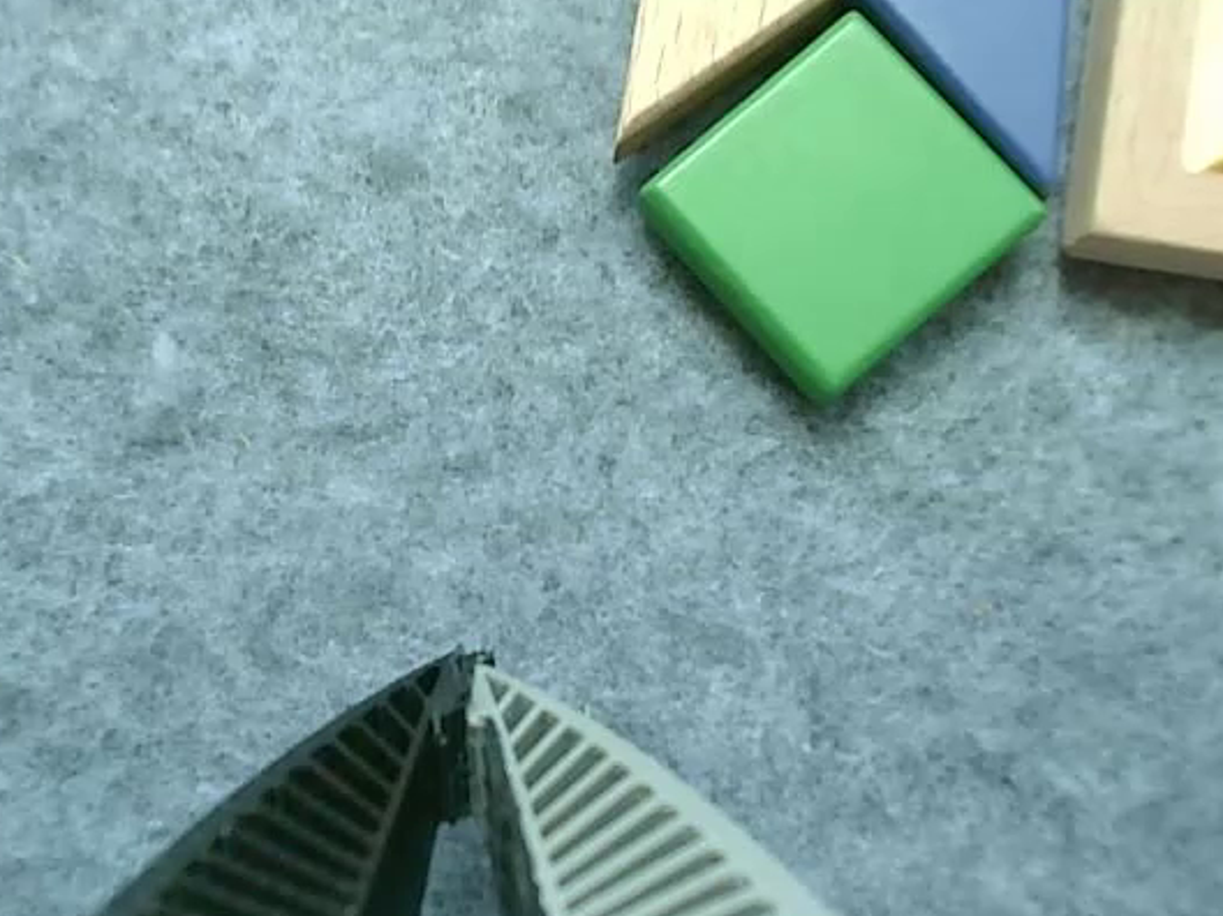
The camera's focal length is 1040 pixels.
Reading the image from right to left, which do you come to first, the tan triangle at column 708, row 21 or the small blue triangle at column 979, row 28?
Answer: the small blue triangle
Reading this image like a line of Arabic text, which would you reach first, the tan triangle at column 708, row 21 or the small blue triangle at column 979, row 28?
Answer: the small blue triangle
